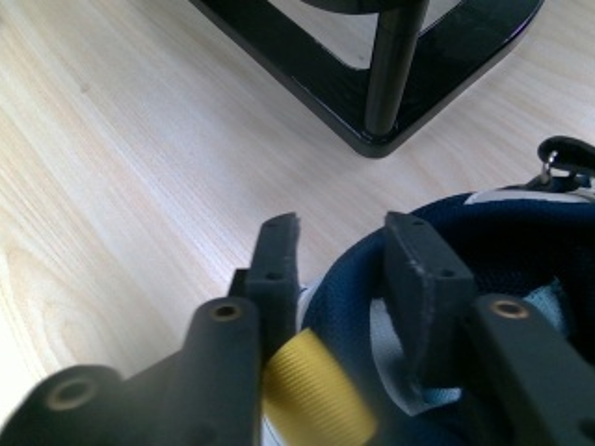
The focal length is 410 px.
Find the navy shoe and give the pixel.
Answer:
(566, 279)

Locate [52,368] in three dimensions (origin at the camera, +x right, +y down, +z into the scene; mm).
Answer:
(-108, 65, 180)

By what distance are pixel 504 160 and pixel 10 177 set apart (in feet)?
0.853

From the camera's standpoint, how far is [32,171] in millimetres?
219

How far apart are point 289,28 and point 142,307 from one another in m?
0.169

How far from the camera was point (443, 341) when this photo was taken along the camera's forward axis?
0.244ft

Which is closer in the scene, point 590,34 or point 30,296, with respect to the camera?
point 30,296

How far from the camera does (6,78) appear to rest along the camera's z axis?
0.803 ft

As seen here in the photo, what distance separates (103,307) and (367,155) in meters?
0.147

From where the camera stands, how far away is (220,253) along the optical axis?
0.637 feet

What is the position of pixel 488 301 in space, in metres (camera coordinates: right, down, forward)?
(0.033, 0.014, 0.069)

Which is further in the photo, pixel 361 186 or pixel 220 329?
pixel 361 186

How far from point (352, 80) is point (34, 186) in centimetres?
17.7

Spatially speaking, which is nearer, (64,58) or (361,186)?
(361,186)

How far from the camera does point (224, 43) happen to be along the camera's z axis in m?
0.242

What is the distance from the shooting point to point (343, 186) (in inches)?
7.97

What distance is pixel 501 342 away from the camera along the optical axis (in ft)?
0.196

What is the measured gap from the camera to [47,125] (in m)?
0.230
